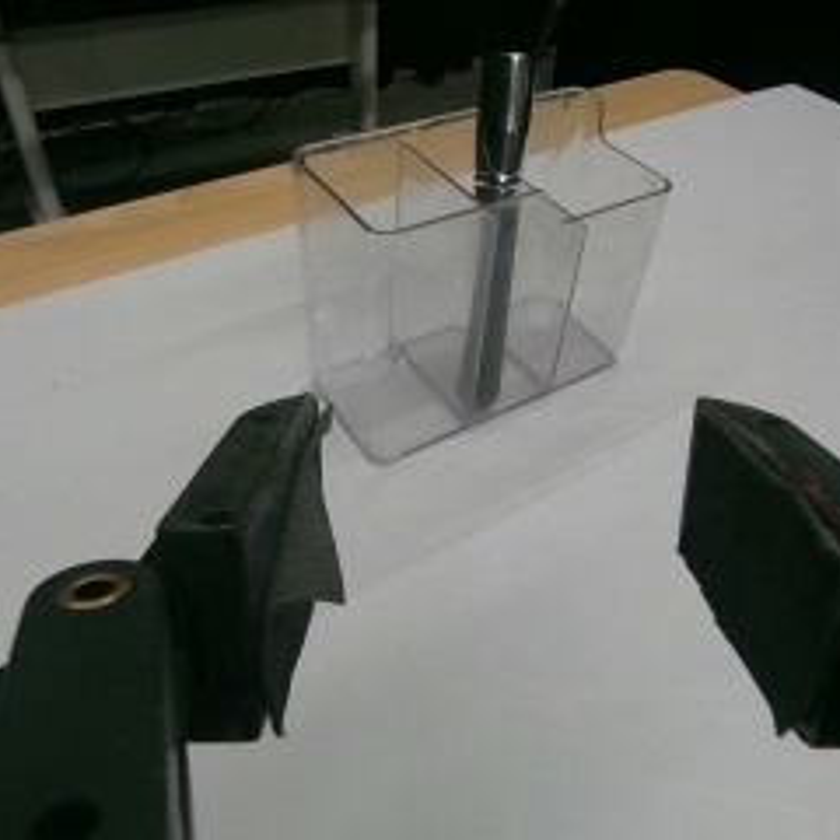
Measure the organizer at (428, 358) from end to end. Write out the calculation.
Actual span: about 13.3 cm
Edge pixels: (307, 312), (653, 237)
Apparent span = sqrt((653 - 307)^2 + (312 - 237)^2) = 354 px
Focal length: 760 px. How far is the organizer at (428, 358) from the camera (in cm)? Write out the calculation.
Distance = focal length * actual span / apparent span = 760 * 13.3 / 354 = 28.6 cm
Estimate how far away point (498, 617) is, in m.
0.247
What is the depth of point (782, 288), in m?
0.390
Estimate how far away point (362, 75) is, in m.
1.692
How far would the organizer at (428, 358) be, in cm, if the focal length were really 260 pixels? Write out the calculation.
Distance = focal length * actual span / apparent span = 260 * 13.3 / 354 = 9.8 cm
